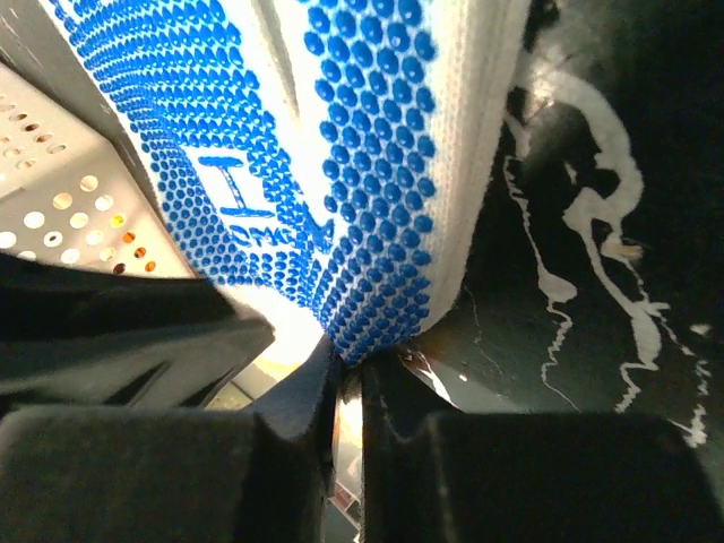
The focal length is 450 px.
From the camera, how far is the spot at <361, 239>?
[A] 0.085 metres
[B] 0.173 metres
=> [A]
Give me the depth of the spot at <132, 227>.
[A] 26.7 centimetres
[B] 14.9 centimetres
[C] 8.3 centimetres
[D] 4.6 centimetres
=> [A]
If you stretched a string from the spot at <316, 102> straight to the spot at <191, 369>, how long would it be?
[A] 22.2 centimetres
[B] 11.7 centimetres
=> [B]
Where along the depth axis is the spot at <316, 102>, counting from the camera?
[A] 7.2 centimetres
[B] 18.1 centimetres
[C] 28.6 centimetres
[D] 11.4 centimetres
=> [A]
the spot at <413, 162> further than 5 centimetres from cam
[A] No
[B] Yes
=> [B]
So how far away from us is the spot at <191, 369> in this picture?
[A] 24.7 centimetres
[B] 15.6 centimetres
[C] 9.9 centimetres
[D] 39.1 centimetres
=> [B]
